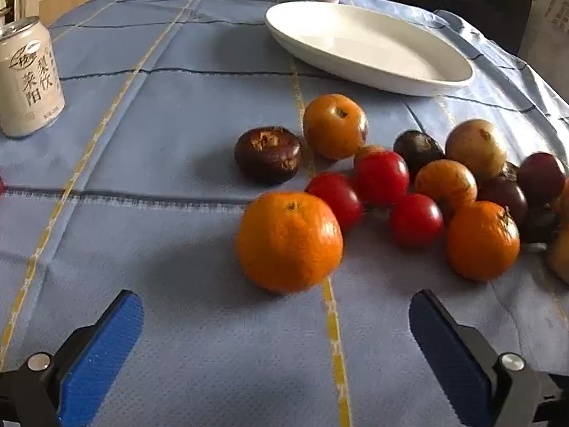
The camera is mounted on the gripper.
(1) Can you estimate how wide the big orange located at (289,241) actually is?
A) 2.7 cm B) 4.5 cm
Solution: B
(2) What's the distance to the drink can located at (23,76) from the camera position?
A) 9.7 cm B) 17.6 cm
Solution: B
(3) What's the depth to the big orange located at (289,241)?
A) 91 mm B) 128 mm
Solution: B
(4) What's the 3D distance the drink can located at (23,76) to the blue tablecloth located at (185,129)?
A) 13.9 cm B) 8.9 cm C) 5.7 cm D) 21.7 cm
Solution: A
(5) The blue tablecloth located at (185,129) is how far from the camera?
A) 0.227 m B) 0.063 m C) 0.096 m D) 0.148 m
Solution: A
